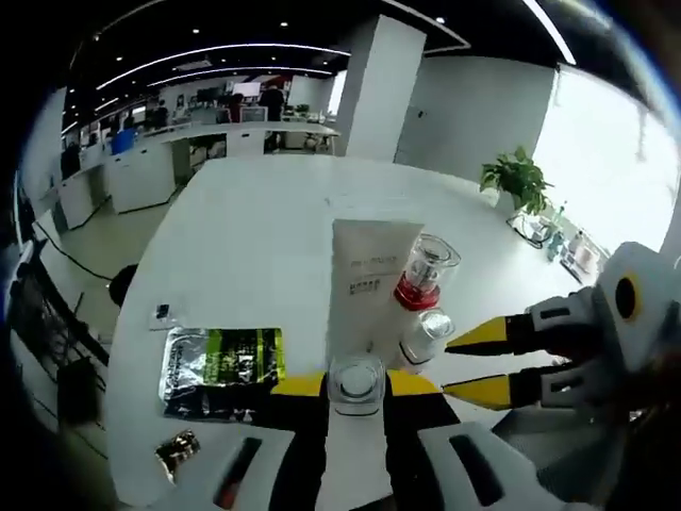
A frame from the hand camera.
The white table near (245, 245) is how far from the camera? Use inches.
15.0

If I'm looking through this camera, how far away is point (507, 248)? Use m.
0.606

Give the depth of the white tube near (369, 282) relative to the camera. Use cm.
14.8

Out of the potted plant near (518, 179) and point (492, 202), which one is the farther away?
point (492, 202)

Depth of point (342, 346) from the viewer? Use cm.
18.7

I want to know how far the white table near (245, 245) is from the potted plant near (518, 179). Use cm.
108.2

